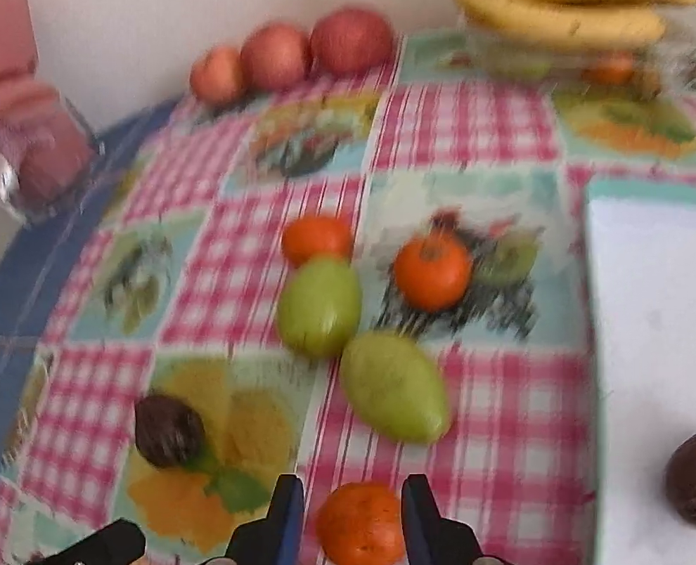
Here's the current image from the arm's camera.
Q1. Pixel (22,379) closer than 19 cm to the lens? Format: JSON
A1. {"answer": false}

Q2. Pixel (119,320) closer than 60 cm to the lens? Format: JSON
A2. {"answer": true}

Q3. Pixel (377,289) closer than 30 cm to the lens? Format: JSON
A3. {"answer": true}

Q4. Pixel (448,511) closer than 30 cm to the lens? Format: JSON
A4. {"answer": true}

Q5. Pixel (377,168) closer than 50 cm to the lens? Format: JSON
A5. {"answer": true}

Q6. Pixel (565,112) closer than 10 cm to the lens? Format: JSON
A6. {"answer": false}

